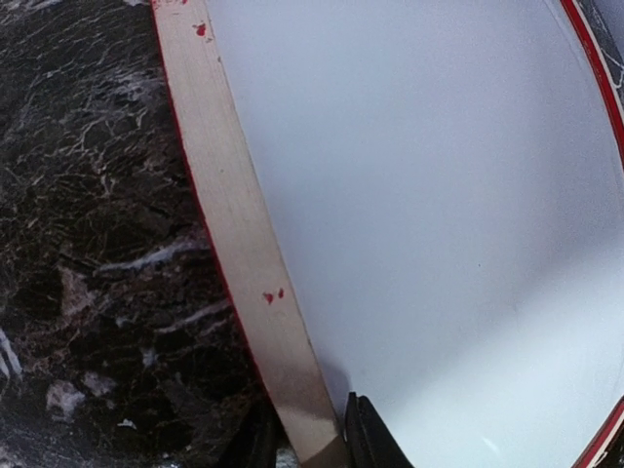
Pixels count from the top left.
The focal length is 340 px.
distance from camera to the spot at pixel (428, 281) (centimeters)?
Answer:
12.1 centimeters
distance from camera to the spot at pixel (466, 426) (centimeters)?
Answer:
12.4 centimeters
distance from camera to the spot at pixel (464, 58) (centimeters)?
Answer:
13.7 centimeters
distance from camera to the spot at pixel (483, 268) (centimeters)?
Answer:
13.2 centimeters
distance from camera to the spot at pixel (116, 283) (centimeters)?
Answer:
8.7 centimeters
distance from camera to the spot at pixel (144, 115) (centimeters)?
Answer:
9.1 centimeters
